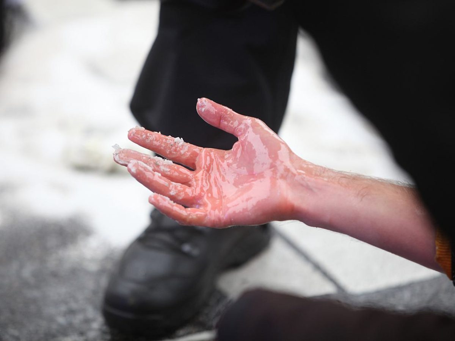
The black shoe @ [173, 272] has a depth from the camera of 96.7 cm.
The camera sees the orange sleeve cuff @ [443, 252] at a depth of 72.7 cm.
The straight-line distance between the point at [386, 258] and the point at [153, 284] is 38.5 cm.
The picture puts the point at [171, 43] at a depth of 97.1 cm.
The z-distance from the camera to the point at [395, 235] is 75.4 cm.
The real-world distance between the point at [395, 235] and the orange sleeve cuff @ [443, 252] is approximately 5.3 cm.
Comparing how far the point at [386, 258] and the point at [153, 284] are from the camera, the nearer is the point at [153, 284].
